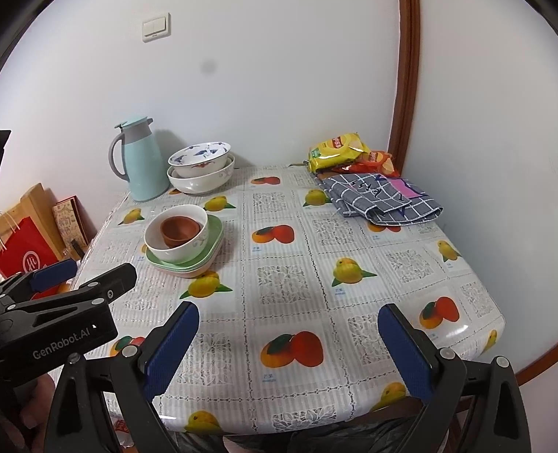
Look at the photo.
point (394, 376) or point (152, 70) nearer to camera
Format: JSON
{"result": "point (394, 376)"}
How far into the scene is point (241, 296), counting from the camera (centimetres)? Format: JSON
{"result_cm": 33.7}
Between point (238, 361) and point (210, 282), what's closest to the camera? Format: JSON
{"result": "point (238, 361)"}
Straight-line distance, point (152, 70) to point (210, 282) (centimetres)? Format: JSON
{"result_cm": 64.1}
Guess how far point (360, 134) is from the lens. Use centimetres. Format: JSON
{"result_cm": 73.0}
